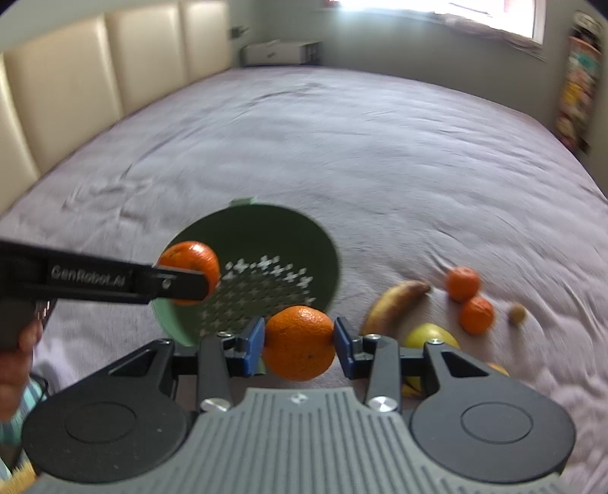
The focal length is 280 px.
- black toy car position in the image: not found
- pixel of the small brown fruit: <517, 314>
